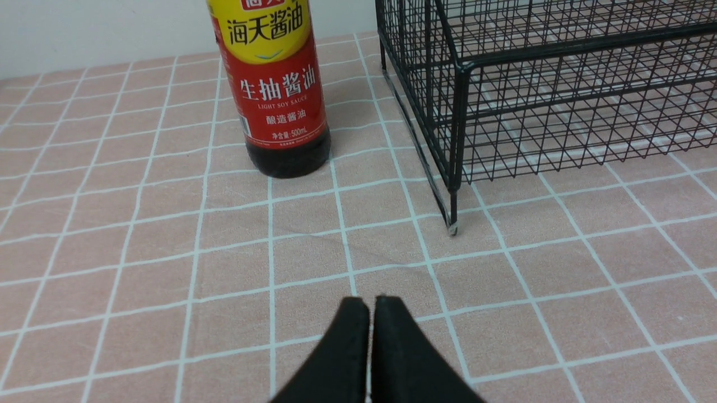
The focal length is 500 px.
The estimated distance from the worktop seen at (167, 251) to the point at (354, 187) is 136mm.
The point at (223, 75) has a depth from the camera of 529mm.
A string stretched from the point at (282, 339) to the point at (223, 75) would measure 343mm.
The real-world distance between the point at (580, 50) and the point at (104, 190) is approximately 344mm.
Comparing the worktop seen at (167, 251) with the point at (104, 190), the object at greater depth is the point at (104, 190).
